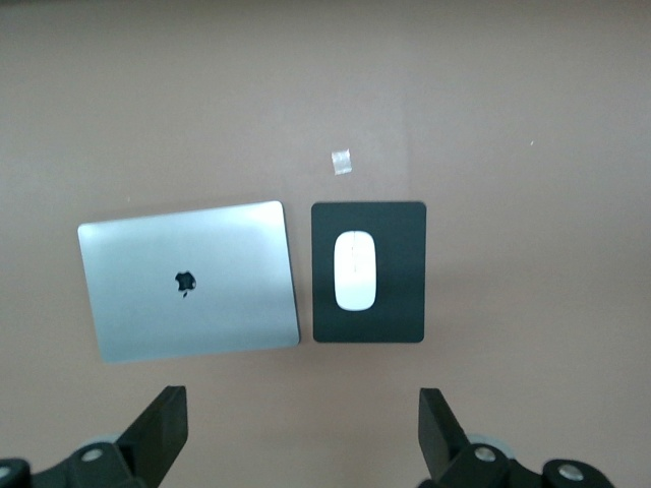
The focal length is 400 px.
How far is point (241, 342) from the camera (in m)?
0.585
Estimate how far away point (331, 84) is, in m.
0.549
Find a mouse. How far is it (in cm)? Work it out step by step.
Pixel: (356, 273)
Edge pixels: (354, 231), (354, 310)
Apparent size = 310 - 231 = 79 px
Actual size: about 11.6 cm
Distance = focal length * actual size / apparent size = 400 * 11.6 / 79 = 58.7 cm
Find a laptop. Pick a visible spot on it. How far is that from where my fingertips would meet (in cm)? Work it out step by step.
Where the fingertips would meet: pixel (303, 397), depth: about 16.4 cm
Laptop: pixel (184, 284), depth: about 57.7 cm
Forward = object depth - fingertip depth = 57.7 - 16.4 = 41.3 cm
Right of the fingertips: about -20.1 cm
Down from the fingertips: about -1.0 cm
Straight-line distance = sqrt(forward^2 + right^2 + down^2) = sqrt(41.3^2 + (-20.1)^2 + (-1.0)^2) = 45.9 cm
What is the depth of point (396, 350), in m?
0.590
